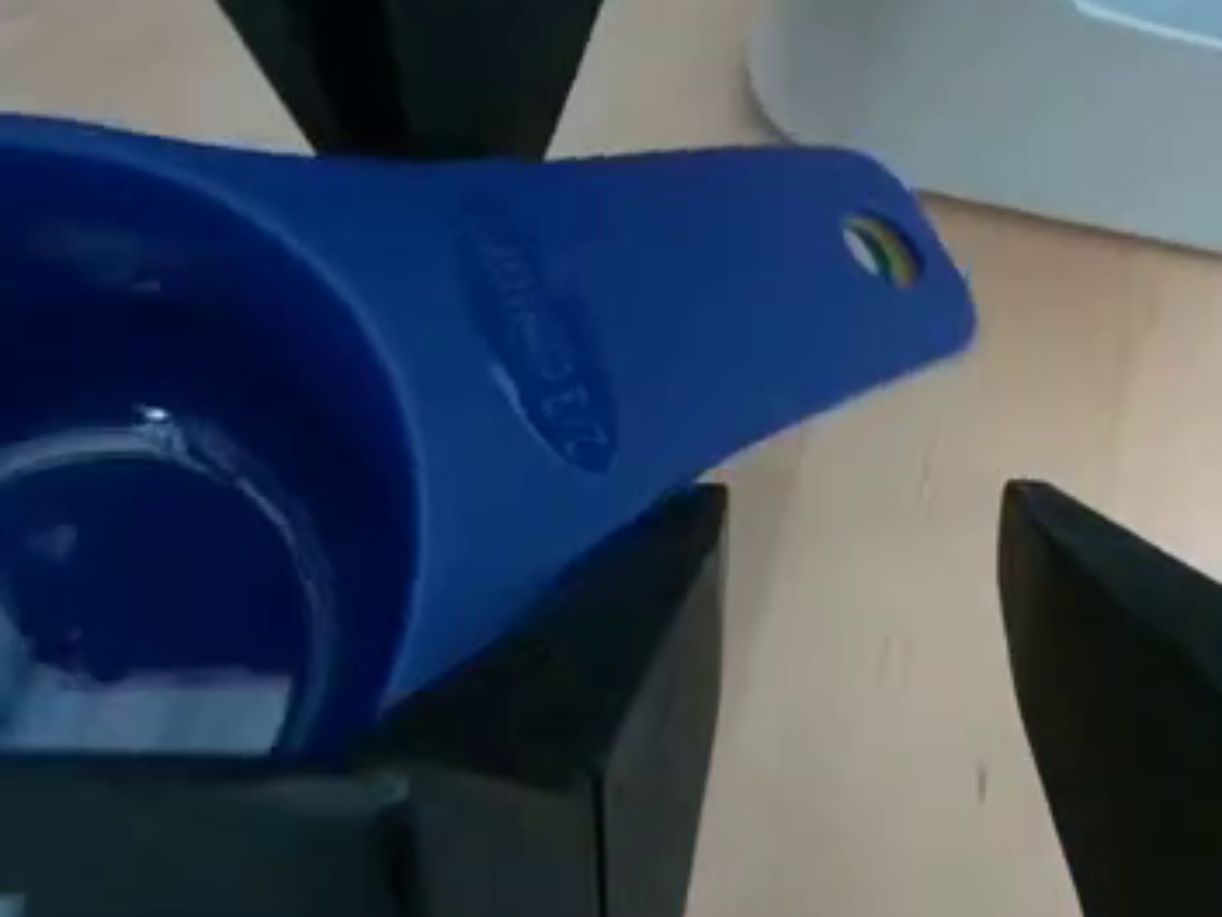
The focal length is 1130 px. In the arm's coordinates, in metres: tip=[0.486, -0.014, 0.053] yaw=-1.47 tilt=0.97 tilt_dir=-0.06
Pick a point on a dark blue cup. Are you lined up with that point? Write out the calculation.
Dark blue cup: at (154, 439)
Going straight down, the gripper lands at: (747, 674)
Gap right in the picture ~ -0.070 m
Gap up in the picture ~ 0.008 m
Picture right, in the arm's axes = (cos(yaw), sin(yaw)) = (cos(-1.47), sin(-1.47)) = (0.101, -0.995)
Picture up, in the arm's axes = (-sin(yaw), cos(yaw)) = (0.995, 0.101)
Move = gap right * picture right + gap up * picture up = -0.070 * (0.101, -0.995) + 0.008 * (0.995, 0.101) = (0.001, 0.070) m
Goal = tip + move = (0.486, -0.014) + (0.001, 0.070) = (0.487, 0.056) m
Distance to move = sqrt(0.001**2 + 0.070**2) = 0.070 m
Lined up (within 0.02 m)? 0.070 >= 0.02, so no
